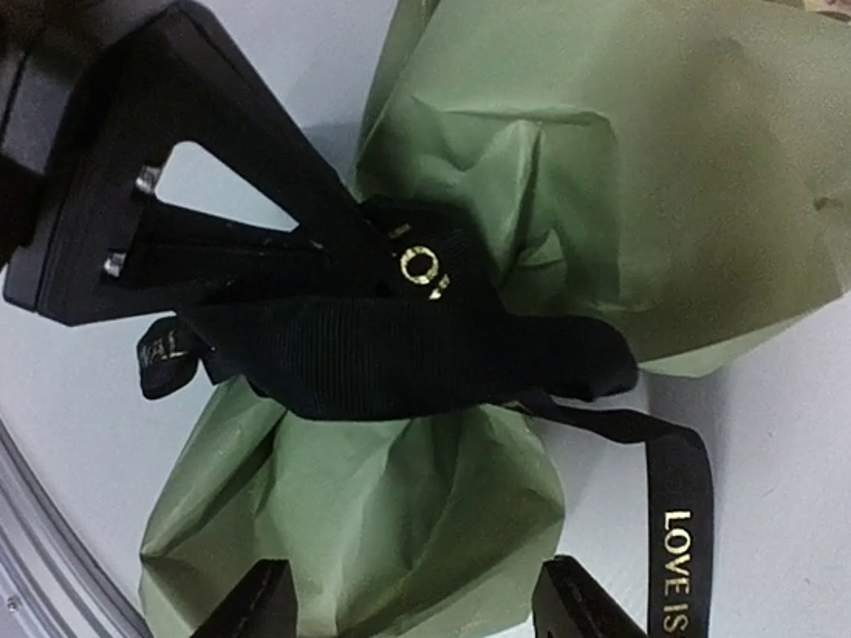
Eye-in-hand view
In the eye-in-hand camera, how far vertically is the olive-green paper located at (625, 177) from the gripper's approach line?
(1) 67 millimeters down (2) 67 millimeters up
2
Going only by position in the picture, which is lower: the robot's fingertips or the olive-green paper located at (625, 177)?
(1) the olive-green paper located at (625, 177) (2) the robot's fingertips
2
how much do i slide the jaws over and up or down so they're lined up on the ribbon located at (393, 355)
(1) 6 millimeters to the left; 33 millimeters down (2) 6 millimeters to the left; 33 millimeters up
2
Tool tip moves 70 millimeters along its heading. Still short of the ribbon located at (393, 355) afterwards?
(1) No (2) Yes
1
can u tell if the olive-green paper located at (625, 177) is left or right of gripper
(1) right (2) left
1
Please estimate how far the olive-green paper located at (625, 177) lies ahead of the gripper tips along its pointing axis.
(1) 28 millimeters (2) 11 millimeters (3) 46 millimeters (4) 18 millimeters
3
